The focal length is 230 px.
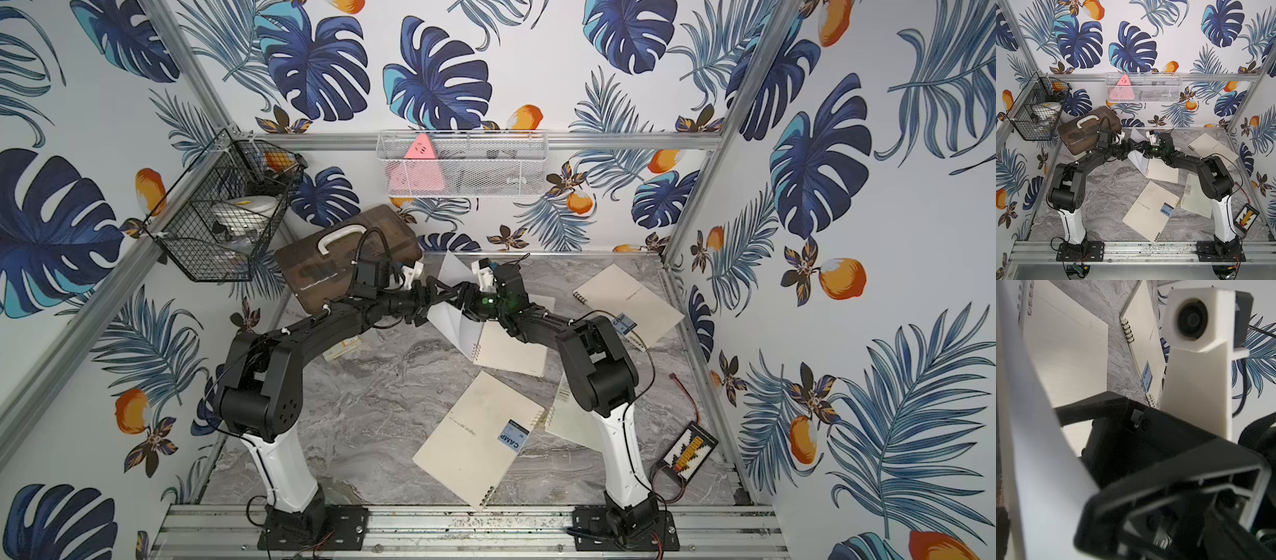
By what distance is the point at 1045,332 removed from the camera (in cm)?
25.4

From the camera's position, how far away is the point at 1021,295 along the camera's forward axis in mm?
218

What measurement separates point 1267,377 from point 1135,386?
388 millimetres

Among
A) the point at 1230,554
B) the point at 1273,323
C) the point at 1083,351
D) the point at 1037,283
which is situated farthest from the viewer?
the point at 1273,323

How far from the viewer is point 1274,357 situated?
647mm

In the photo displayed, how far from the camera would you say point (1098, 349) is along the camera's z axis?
36.4 cm

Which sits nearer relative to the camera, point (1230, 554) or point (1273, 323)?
point (1230, 554)

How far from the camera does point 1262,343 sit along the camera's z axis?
2.139 ft

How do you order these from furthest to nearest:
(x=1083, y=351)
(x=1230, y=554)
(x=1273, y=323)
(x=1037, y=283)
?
(x=1273, y=323)
(x=1083, y=351)
(x=1037, y=283)
(x=1230, y=554)

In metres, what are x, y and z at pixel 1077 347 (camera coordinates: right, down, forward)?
(-0.085, -0.099, 0.315)

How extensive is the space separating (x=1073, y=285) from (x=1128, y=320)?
167 mm

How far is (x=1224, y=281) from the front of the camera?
0.654 m

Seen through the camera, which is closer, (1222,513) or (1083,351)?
(1222,513)

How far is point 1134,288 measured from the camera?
1.637 ft

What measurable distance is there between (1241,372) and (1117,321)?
1.389 ft

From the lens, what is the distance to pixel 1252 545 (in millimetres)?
80

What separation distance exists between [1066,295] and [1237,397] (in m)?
0.571

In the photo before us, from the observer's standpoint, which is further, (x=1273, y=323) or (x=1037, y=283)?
(x=1273, y=323)

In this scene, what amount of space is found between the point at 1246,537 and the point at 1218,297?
0.346ft

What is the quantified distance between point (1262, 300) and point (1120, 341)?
44.5 centimetres

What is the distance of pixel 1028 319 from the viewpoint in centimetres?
22.9

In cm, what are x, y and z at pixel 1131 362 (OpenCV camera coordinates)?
(-1.3, -11.7, 48.8)

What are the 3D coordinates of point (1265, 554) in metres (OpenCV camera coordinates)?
(0.036, 0.036, 0.077)
